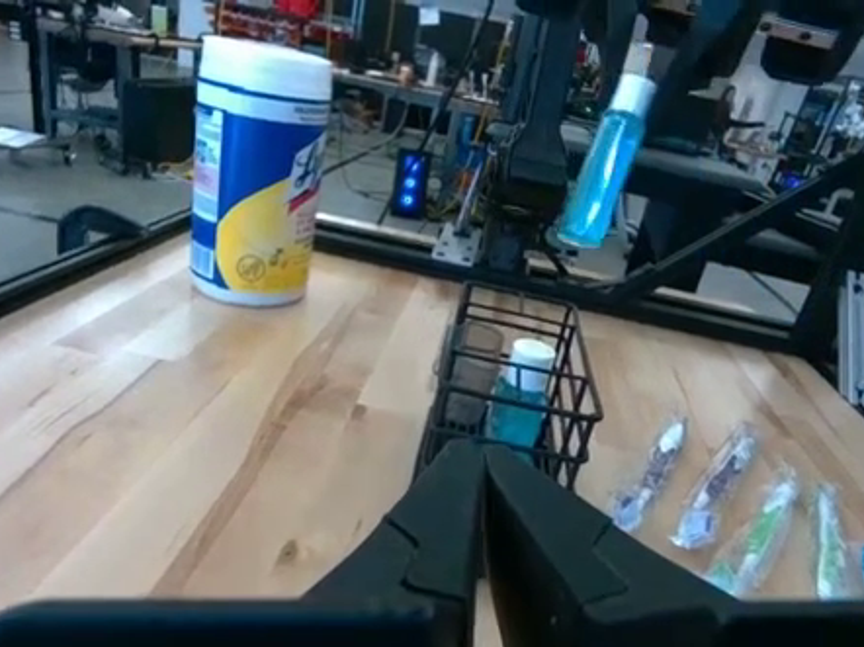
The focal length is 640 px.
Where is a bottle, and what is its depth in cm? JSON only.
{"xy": [622, 126], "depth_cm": 35.3}
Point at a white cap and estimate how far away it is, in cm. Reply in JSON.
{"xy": [530, 350], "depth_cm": 38.1}
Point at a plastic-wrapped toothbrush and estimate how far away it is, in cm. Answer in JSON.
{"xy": [632, 505], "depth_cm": 46.1}
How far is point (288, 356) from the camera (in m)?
0.573
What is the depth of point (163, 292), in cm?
64.3
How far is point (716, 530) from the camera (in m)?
0.455
